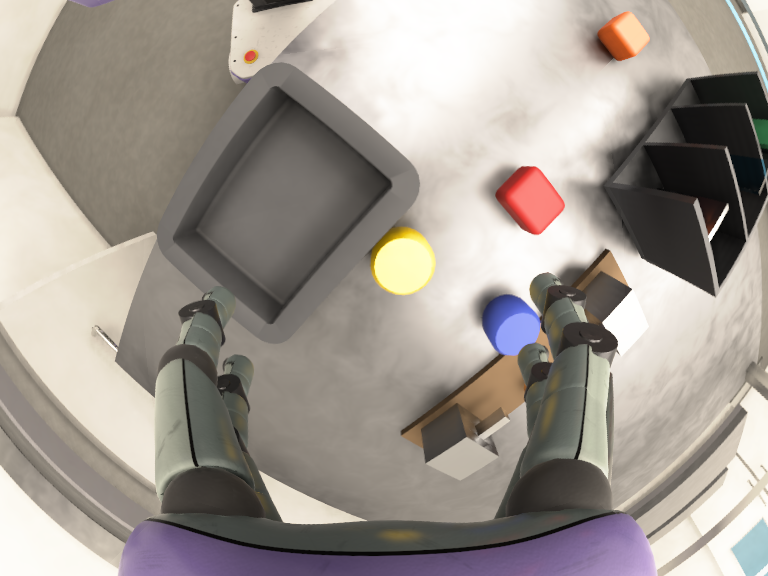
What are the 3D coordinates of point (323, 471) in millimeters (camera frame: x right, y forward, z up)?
(-99, 436, -301)

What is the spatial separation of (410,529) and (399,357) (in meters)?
0.325

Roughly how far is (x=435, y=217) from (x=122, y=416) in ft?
2.386

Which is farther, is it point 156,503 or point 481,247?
point 156,503

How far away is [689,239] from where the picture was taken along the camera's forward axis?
0.592 feet

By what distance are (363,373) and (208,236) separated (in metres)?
0.238

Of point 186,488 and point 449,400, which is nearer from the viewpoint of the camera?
point 186,488

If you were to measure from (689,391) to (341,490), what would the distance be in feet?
2.523

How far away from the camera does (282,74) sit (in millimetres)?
197

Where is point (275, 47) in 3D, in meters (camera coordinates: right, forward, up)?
(-0.306, 0.643, 0.679)

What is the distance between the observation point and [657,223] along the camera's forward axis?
0.716ft

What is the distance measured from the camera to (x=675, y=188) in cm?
23.4

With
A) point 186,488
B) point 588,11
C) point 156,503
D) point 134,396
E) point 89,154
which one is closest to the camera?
point 186,488

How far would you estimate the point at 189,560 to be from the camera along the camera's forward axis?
20mm

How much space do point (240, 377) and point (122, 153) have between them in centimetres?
152.2

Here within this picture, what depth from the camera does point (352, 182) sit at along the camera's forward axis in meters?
0.276

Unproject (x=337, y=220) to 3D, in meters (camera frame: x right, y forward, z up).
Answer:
(-0.045, 0.289, 0.065)

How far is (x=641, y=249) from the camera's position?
0.936ft

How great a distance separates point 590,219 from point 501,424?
0.861ft

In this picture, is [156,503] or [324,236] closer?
[324,236]

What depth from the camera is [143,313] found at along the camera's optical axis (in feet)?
1.085

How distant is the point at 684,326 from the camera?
0.348 m

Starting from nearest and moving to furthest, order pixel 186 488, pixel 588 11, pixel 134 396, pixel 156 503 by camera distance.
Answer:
pixel 186 488 < pixel 588 11 < pixel 156 503 < pixel 134 396
